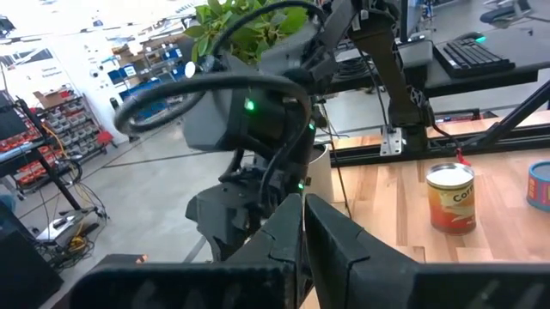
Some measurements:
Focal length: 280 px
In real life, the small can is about 4.6 inches long.
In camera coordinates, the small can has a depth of 17.3 inches.
